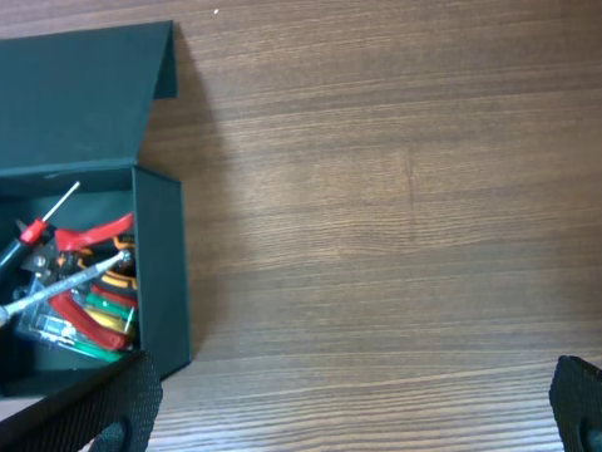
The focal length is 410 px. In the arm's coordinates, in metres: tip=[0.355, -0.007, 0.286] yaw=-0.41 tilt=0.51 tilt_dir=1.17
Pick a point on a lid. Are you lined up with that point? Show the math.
Lid: pixel (57, 89)
Spot straight below the gripper: (359, 285)
Error right in the image: about -0.279 m
Error up in the image: about 0.178 m
Image right, in the arm's axes = (cos(yaw), sin(yaw)) = (cos(-0.41), sin(-0.41)) = (0.917, -0.399)
Image up, in the arm's axes = (-sin(yaw), cos(yaw)) = (0.399, 0.917)
Move = error right * image right + error up * image up = -0.279 * (0.917, -0.399) + 0.178 * (0.399, 0.917) = (-0.185, 0.275) m
Goal = tip + move = (0.355, -0.007) + (-0.185, 0.275) = (0.170, 0.268) m
Length of the move = sqrt((-0.185)^2 + 0.275^2) = 0.331 m
Lined up (within 0.02 m)? 0.331 >= 0.02, so no
